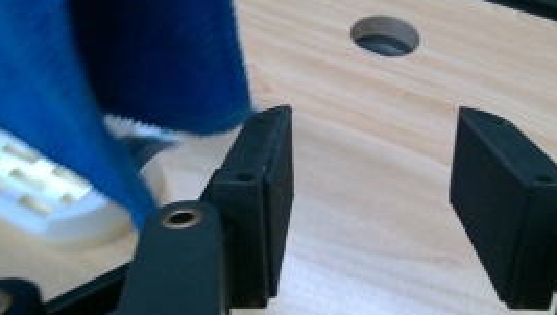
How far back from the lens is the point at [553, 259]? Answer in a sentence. From the lens, the point at [553, 259] is about 69 mm away.
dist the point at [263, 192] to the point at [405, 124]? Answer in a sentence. The distance of the point at [263, 192] from the point at [405, 124] is about 199 mm.
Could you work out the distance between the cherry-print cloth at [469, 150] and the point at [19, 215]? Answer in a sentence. I can't answer that: there isn't a cherry-print cloth in the photo.
